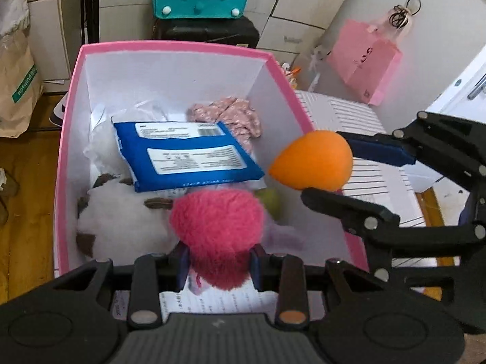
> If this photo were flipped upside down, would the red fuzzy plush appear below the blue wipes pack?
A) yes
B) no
B
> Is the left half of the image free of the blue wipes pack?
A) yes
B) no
B
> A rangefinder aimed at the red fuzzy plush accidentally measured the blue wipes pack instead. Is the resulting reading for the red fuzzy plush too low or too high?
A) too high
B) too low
A
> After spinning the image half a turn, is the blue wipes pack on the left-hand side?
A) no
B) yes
A
